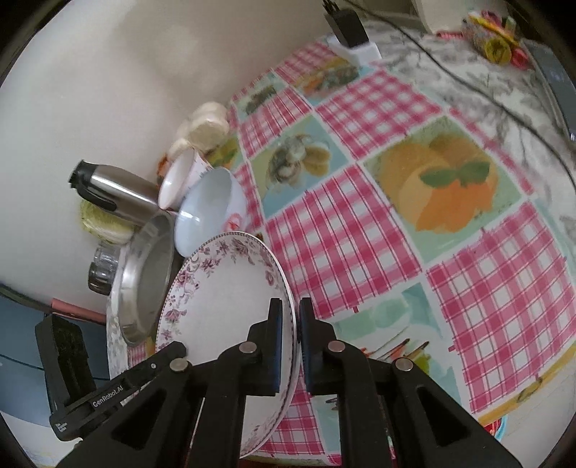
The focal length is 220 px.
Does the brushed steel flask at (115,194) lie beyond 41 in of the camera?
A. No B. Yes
A
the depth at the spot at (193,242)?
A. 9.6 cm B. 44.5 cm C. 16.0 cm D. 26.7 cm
D
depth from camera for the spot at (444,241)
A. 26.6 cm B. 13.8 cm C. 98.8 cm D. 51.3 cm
B
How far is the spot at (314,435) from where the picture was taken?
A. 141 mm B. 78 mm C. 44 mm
A
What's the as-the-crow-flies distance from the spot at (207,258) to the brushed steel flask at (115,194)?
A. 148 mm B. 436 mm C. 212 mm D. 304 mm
B
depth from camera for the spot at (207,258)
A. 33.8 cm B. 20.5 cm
B
